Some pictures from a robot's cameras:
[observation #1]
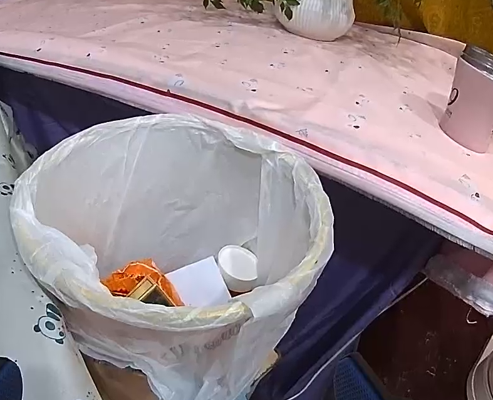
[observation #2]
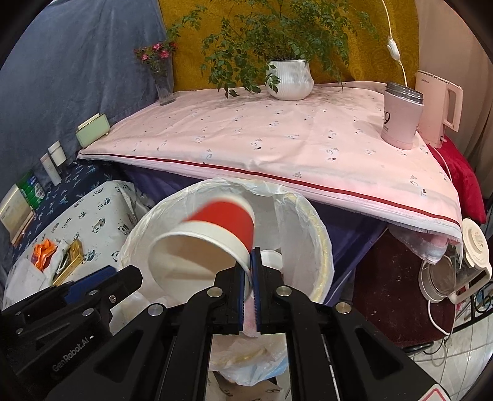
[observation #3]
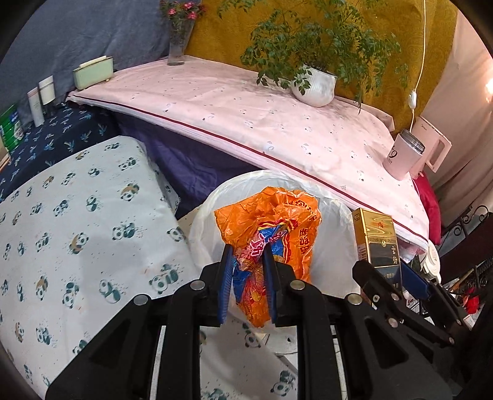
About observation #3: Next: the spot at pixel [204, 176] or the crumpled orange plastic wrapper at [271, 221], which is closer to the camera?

crumpled orange plastic wrapper at [271, 221]

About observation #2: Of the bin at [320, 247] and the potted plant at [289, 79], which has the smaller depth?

bin

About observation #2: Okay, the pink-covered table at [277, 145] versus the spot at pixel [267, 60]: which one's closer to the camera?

pink-covered table at [277, 145]

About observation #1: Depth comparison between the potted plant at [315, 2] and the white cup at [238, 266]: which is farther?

potted plant

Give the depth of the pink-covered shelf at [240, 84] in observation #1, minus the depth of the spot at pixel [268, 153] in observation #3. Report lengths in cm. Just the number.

10.5

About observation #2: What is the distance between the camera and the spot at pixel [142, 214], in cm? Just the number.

48.1

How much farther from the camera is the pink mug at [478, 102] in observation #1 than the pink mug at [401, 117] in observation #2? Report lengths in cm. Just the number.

17.9

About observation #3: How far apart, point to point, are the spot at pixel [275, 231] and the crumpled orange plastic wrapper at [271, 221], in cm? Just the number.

0.8

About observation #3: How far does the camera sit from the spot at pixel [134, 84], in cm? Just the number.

51.0

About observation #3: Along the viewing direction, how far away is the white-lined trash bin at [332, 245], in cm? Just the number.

30.8

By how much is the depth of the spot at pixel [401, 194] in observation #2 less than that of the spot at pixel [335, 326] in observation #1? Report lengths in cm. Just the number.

47.2

